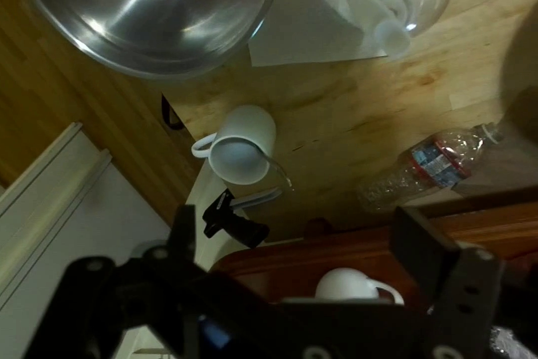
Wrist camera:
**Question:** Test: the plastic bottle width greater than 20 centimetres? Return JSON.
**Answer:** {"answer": false}

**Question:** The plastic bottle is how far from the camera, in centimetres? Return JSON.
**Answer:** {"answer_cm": 46.2}

